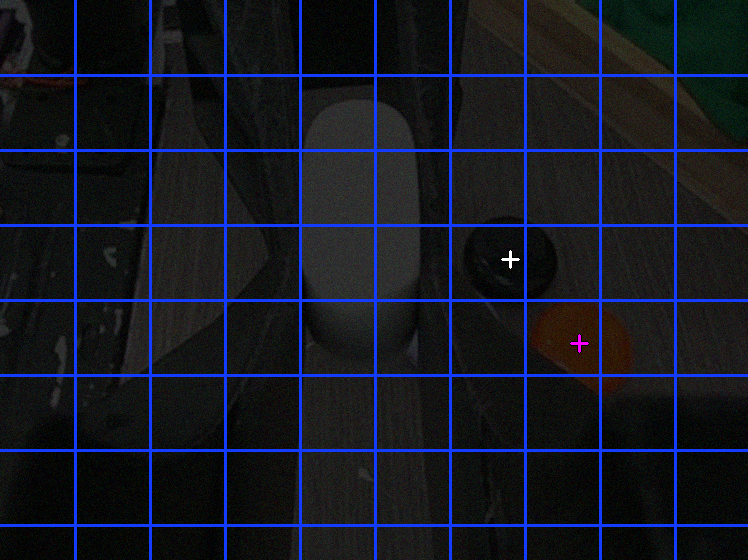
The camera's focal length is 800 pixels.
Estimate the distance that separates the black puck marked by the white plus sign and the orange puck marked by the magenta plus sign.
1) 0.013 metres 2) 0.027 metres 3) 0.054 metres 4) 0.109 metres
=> 3
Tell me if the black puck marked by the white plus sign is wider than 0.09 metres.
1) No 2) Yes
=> 1
